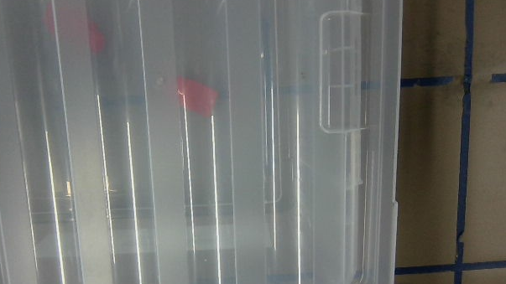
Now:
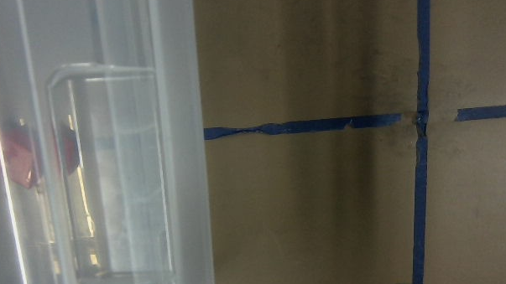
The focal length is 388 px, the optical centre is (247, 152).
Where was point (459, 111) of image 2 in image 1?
[493, 75]
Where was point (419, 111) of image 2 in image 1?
[466, 75]
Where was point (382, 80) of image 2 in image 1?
[440, 52]
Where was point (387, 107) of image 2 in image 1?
[443, 72]
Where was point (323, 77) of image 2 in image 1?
hidden
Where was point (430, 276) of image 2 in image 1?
[471, 197]
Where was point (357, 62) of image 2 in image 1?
[424, 39]
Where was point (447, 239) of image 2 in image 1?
[483, 169]
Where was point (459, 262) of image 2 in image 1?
[492, 187]
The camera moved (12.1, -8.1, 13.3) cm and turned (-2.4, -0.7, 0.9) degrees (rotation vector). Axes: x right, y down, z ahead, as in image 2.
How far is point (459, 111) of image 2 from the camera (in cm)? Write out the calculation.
Match in image 1: (493, 75)
Lens distortion: small
With the camera's turn undone = (493, 75) rotated by (2.4, 0.7, -0.9) degrees = (501, 53)
Disparity in y = 53 - 111 = -58 px
Pixels from centre = 53 - 152 = -99 px
Depth = (focal length × move down - pixels from centre × move ahead) / disparity = (388 × (-8.1) - (-99) × 13.3) / (-58) = (-3142.8 - (-1316.7)) / (-58) = -1826.1 / (-58) = 31.5 cm
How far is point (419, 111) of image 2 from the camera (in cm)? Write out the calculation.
Match in image 1: (466, 75)
Lens distortion: small
With the camera's turn undone = (466, 75) rotated by (2.4, 0.7, -0.9) degrees = (473, 54)
Disparity in y = 54 - 111 = -57 px
Pixels from centre = 54 - 152 = -98 px
Depth = (focal length × move down - pixels from centre × move ahead) / disparity = (388 × (-8.1) - (-98) × 13.3) / (-57) = (-3142.8 - (-1303.4)) / (-57) = -1839.4 / (-57) = 32.3 cm
